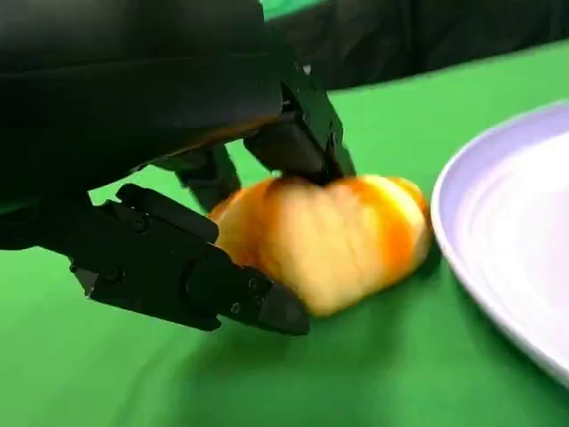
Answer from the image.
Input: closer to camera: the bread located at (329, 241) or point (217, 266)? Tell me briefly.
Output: Point (217, 266) is the nearer one.
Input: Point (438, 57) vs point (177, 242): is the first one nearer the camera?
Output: no
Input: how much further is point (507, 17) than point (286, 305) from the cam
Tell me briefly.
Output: 52.1 centimeters, approximately.
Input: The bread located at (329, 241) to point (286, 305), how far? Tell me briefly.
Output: Best guess: 2.9 centimeters.
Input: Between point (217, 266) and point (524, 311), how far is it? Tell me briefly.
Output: About 10.3 centimeters apart.
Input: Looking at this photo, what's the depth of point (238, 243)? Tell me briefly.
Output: Around 13.9 centimeters.
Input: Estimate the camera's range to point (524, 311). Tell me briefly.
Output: About 11.7 centimeters.
